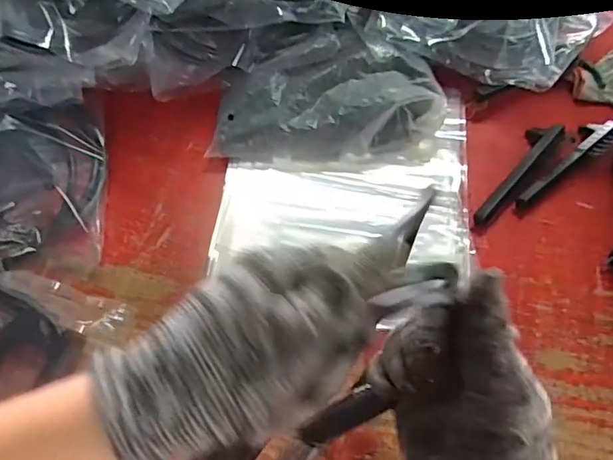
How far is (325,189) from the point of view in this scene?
23.44 inches

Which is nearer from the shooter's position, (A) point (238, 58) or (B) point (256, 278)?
(B) point (256, 278)

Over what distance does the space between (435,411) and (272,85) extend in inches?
18.48

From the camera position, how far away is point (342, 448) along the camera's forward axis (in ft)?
1.431

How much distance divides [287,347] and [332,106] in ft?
1.531

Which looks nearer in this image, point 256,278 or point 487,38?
point 256,278

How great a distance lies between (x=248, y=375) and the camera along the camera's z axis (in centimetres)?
16.9

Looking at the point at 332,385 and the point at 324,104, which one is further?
the point at 324,104

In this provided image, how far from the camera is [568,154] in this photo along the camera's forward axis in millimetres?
608

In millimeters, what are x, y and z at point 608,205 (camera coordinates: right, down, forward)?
(349, -29, 584)

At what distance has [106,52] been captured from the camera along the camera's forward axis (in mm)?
594

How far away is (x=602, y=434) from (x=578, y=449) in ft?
0.099

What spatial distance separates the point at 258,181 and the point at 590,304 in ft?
1.244

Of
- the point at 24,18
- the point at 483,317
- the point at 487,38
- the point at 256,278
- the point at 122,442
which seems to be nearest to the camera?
the point at 122,442

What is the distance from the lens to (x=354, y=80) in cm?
62.7

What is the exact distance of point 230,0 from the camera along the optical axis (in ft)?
2.095

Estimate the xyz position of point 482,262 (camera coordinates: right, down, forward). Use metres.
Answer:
(0.190, 0.036, 0.545)

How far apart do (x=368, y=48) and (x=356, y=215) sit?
0.223 meters

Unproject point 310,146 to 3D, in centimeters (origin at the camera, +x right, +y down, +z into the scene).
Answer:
(0.5, -10.0, 60.4)

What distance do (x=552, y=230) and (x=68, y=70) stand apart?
586 mm

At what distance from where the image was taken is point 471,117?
2.155 ft

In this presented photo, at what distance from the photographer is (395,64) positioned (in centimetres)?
63.6

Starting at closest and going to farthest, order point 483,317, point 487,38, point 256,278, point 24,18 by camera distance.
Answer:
point 256,278 < point 483,317 < point 24,18 < point 487,38
